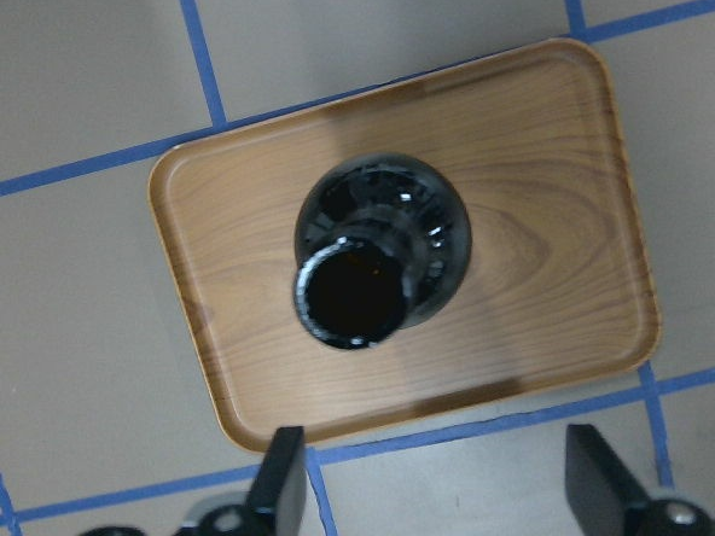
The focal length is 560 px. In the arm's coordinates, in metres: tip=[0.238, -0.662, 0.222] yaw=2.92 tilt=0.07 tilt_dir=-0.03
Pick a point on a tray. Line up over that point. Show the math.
Tray: pixel (553, 307)
Spot straight below the gripper: (429, 292)
Error right in the picture ~ 0.084 m
Error up in the picture ~ -0.010 m
Picture right, in the arm's axes = (cos(yaw), sin(yaw)) = (cos(2.92), sin(2.92)) = (-0.976, 0.220)
Picture up, in the arm's axes = (-sin(yaw), cos(yaw)) = (-0.220, -0.976)
Move = error right * picture right + error up * picture up = 0.084 * (-0.976, 0.220) + (-0.010) * (-0.220, -0.976) = (-0.080, 0.028) m
Target = tip + move = (0.238, -0.662) + (-0.080, 0.028) = (0.158, -0.634) m
Distance to move = sqrt((-0.080)**2 + 0.028**2) = 0.085 m
Lined up already (within 0.02 m)? 0.085 >= 0.02, so no
